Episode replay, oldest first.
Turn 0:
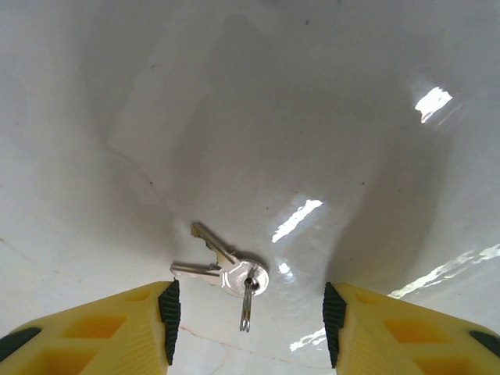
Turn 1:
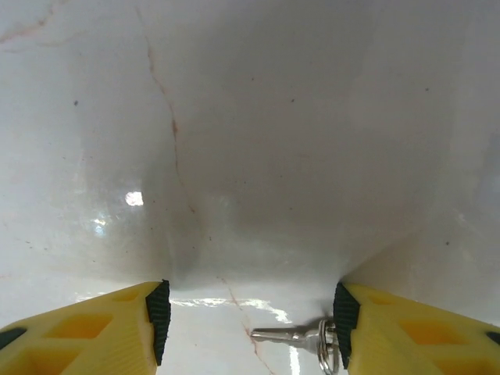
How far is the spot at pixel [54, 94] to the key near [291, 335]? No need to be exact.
Straight line: 10 centimeters.

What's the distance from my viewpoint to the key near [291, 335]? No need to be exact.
It's about 10 centimeters away.

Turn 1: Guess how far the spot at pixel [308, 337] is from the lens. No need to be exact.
Somewhere near 10 centimeters.

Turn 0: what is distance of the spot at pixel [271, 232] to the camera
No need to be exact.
Its depth is about 9 centimeters.

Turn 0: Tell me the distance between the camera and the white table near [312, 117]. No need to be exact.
Roughly 7 centimeters from the viewpoint.

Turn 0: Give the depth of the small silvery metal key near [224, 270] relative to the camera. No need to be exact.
I'd estimate 10 centimeters.

